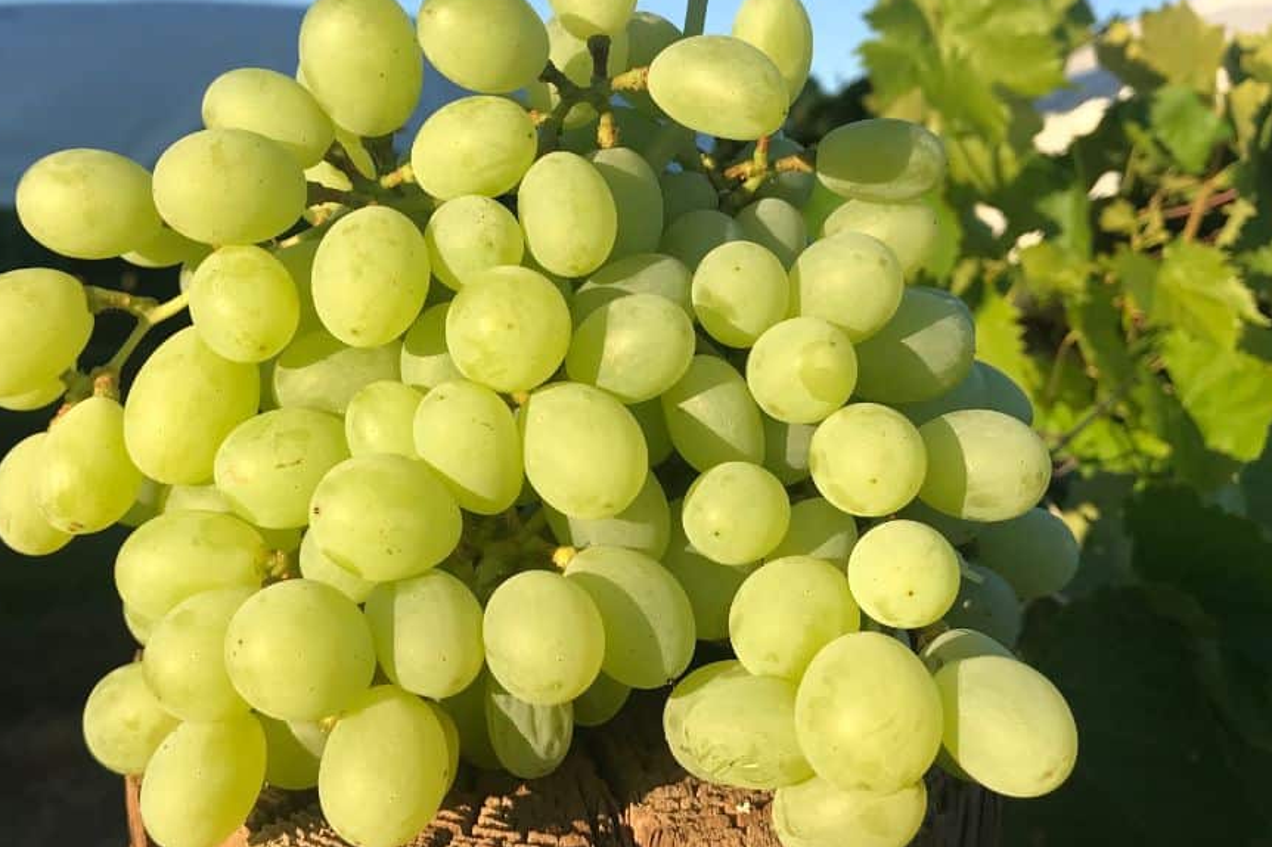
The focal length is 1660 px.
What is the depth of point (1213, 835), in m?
0.401
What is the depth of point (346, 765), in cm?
26.5
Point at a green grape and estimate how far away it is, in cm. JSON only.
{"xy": [868, 714], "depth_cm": 25.0}
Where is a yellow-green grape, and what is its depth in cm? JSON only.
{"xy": [846, 824], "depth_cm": 26.0}
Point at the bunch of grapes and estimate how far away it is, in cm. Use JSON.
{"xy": [536, 427], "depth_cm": 27.3}
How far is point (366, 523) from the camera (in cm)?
26.1
